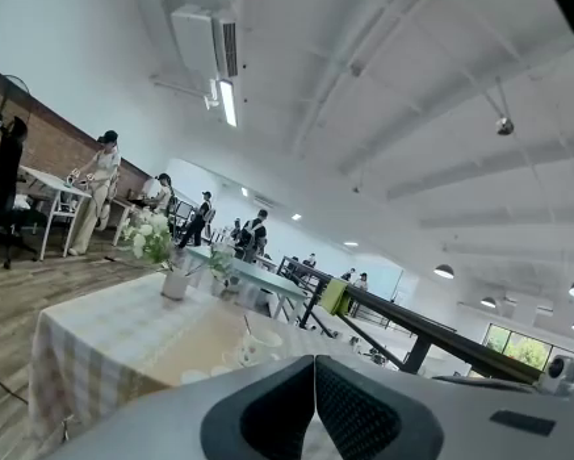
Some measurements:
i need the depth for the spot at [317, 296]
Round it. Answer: 74in
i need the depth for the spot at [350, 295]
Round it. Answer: 53in
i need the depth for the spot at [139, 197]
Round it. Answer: 167in
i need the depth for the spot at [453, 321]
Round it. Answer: 182in
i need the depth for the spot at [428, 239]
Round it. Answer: 199in
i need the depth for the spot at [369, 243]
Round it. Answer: 197in
